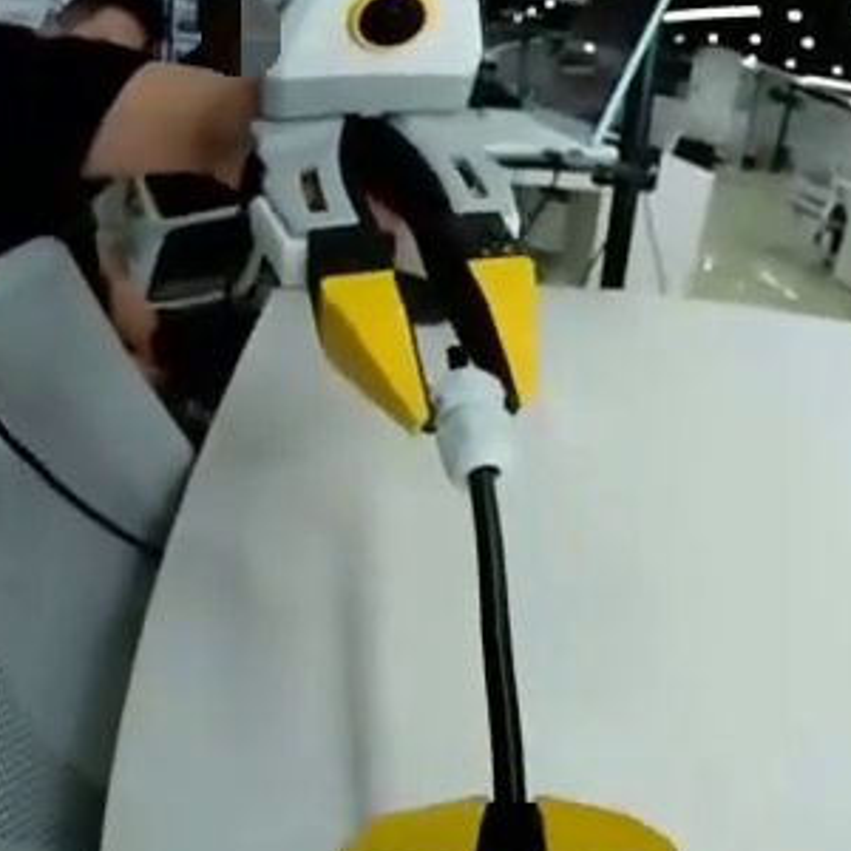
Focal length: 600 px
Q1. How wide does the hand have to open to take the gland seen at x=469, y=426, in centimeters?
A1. 1.9 centimeters

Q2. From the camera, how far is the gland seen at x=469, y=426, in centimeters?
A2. 14.9 centimeters

